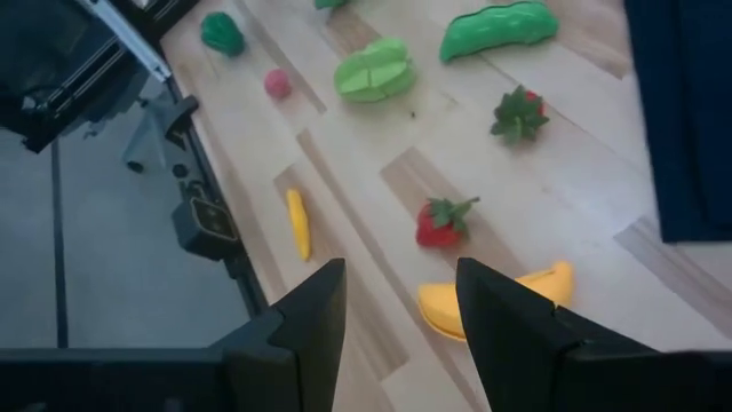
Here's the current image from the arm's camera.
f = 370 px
measured fingertip distance to the yellow banana at x=440, y=306 (centimeters) = 13
required lateral move for the strawberry at x=444, y=222 = right
the strawberry at x=444, y=222 depth along approach from fingertips (centimeters) = 13
